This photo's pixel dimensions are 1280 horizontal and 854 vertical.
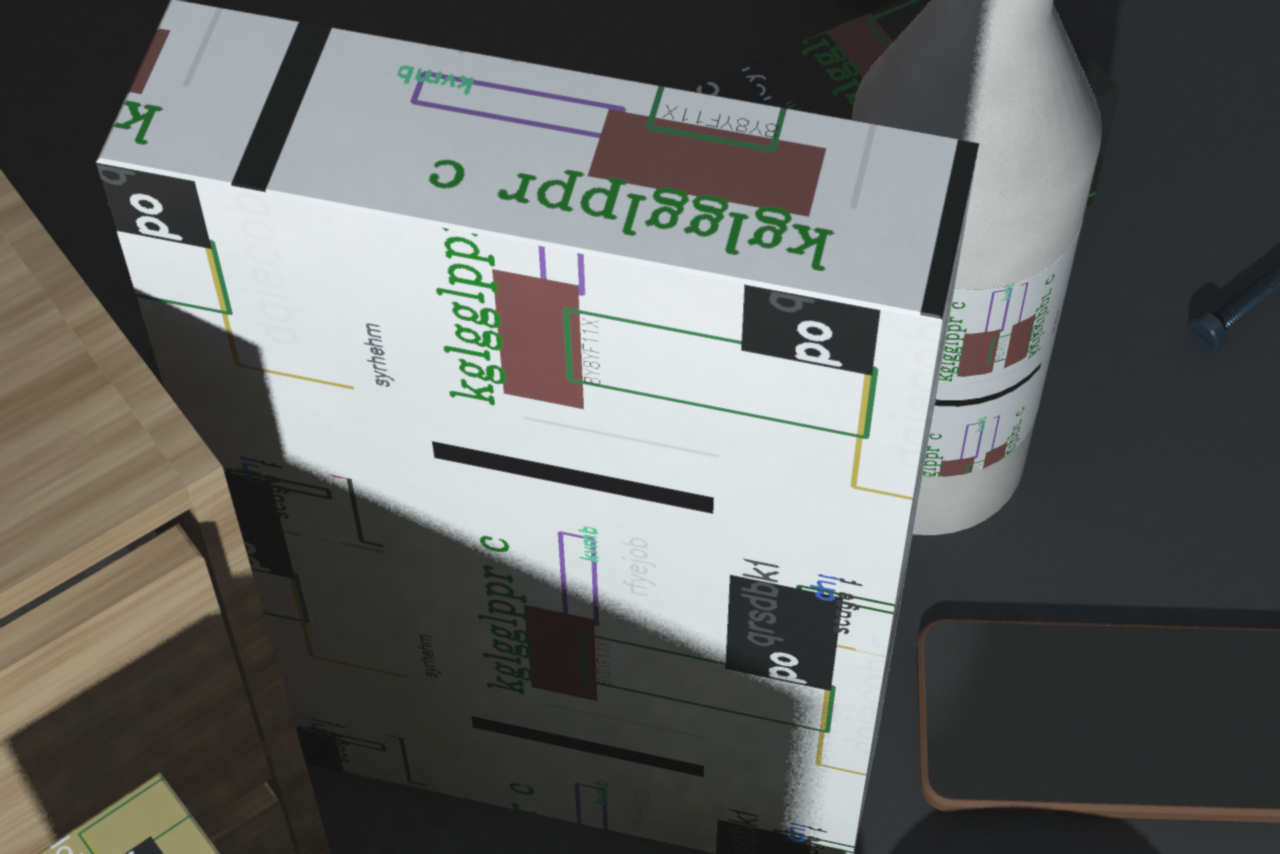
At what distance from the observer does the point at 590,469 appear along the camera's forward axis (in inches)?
24.87

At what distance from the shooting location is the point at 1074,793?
0.821 meters

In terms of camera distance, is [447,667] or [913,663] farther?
[913,663]

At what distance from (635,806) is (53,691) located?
0.893 feet

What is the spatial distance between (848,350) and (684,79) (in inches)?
18.13

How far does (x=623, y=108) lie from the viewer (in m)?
0.576

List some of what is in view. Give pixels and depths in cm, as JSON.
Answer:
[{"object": "box", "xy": [551, 412], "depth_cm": 61.3}]

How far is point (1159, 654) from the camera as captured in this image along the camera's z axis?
0.849m

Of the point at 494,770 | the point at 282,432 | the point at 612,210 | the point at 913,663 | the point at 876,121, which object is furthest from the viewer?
the point at 913,663

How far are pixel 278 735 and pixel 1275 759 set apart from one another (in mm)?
347

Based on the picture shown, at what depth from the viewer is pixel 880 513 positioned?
616 mm

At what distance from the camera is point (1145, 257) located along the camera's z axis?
95.3cm

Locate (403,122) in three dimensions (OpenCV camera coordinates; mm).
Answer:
(-55, -71, 574)

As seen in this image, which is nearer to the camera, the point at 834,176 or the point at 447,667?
the point at 834,176

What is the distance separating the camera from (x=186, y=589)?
578mm

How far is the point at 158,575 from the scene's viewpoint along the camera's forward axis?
0.570 metres

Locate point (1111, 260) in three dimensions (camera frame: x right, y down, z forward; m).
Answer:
(0.183, -0.065, 0.952)

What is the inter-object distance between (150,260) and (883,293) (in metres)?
0.182
